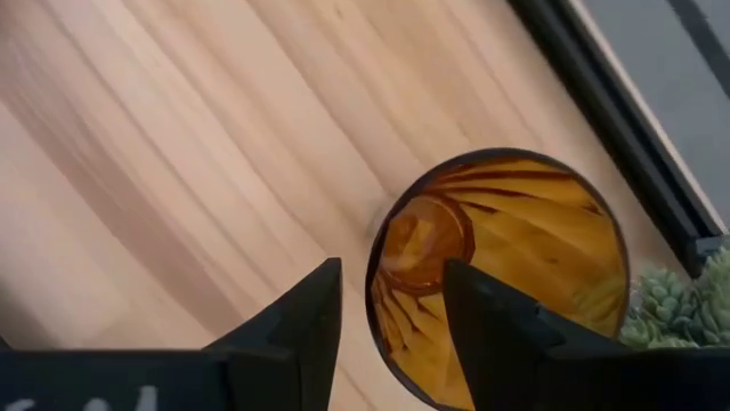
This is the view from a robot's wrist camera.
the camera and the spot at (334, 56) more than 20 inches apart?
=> nope
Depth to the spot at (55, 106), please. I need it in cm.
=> ~21.0 centimeters
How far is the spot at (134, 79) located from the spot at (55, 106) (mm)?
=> ~46 millimeters
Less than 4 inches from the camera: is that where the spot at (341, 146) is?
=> nope
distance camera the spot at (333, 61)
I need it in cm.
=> ~22.5 centimeters
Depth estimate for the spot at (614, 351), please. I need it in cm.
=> ~5.7 centimeters
